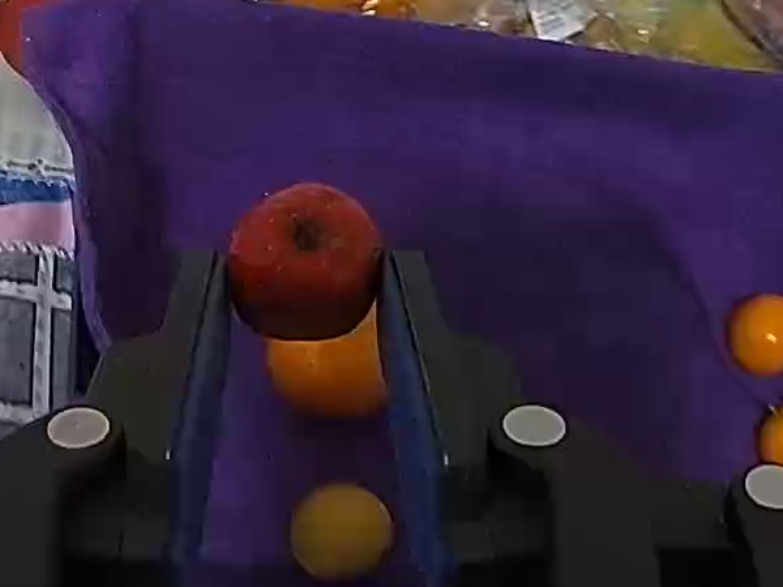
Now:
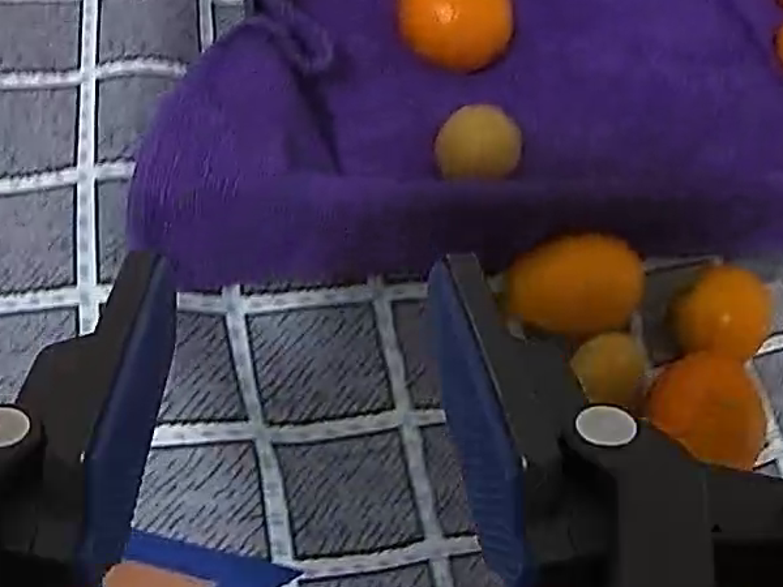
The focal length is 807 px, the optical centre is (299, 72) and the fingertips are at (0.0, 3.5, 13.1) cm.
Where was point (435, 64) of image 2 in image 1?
[305, 412]
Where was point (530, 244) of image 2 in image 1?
out of view
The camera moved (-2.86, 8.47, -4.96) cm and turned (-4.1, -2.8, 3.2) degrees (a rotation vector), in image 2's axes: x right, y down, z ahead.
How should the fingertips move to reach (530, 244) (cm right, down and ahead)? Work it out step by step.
Same point in image 1: out of view, so can't triangulate
Estimated depth ≈ 22.8 cm
Right of the camera ≈ 6.8 cm
Down from the camera ≈ 5.1 cm
From the fingertips = (right, down, depth) - fingertips = (6.8, 5.1, 22.8) - (0.0, 3.5, 13.1) = (6.8, 1.6, 9.7) cm
Between the fingers? no
